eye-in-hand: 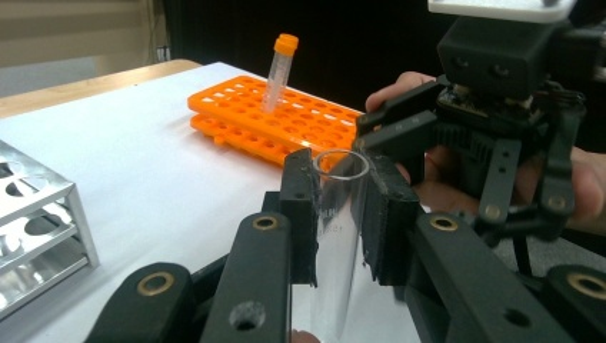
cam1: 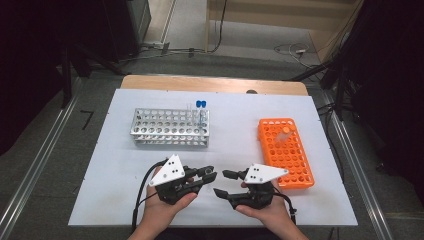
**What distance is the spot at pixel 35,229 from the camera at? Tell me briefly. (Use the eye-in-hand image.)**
About 18.7 cm.

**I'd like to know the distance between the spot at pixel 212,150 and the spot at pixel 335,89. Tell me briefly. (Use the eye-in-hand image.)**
Approximately 90.5 cm.

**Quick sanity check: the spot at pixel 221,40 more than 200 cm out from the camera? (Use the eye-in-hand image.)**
no

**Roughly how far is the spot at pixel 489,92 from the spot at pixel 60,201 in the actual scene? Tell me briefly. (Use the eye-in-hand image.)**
About 25.8 cm, straight-line.

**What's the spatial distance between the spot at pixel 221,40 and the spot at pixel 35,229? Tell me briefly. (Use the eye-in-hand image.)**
I get 137.3 cm.

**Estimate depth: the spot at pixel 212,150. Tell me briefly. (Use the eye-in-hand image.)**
Maybe 36.9 cm.

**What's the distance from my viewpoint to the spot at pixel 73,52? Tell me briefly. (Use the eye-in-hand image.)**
About 141.0 cm from the camera.

